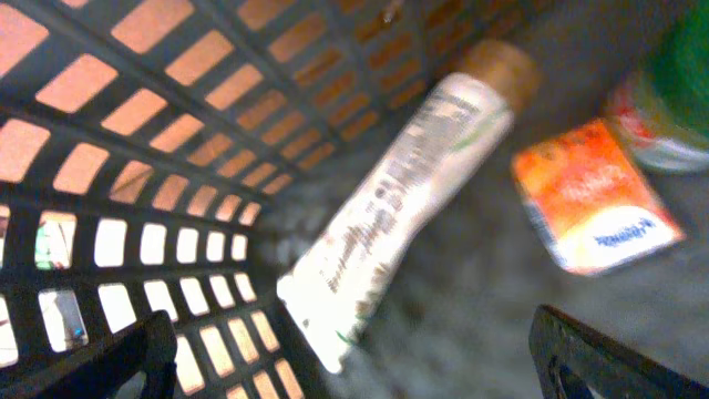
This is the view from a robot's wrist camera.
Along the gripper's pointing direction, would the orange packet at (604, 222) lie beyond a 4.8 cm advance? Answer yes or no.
Yes.

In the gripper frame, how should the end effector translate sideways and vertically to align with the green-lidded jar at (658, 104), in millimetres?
139 mm right; 40 mm up.

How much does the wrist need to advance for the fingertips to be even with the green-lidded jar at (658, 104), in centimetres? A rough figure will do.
9 cm.

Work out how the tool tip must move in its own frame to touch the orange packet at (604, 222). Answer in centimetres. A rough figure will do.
13 cm right; 2 cm down; 10 cm forward.

